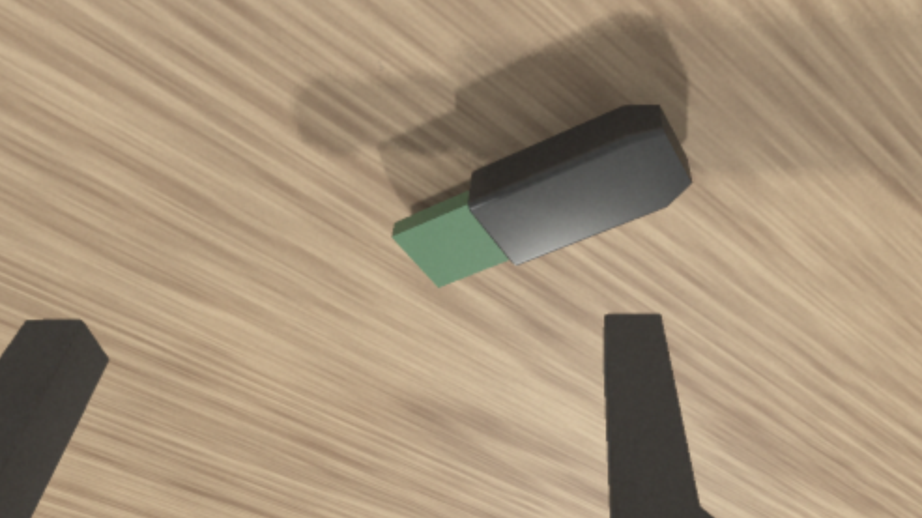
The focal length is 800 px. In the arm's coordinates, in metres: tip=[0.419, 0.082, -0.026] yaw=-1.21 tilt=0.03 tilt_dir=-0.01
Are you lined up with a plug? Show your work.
Plug: at (550, 195)
Where the gripper would land: (400, 131)
Gap right in the image: about 0.028 m
Gap up in the image: about -0.006 m
Image right, in the arm's axes = (cos(yaw), sin(yaw)) = (cos(-1.21), sin(-1.21)) = (0.353, -0.936)
Image up, in the arm's axes = (-sin(yaw), cos(yaw)) = (0.936, 0.353)
Move = gap right * image right + gap up * image up = 0.028 * (0.353, -0.936) + (-0.006) * (0.936, 0.353) = (0.004, -0.028) m
Target = tip + move = (0.419, 0.082) + (0.004, -0.028) = (0.423, 0.054) m
Length of the move = sqrt(0.004^2 + (-0.028)^2) = 0.028 m
Lined up (within 0.02 m)? 0.028 >= 0.02, so no
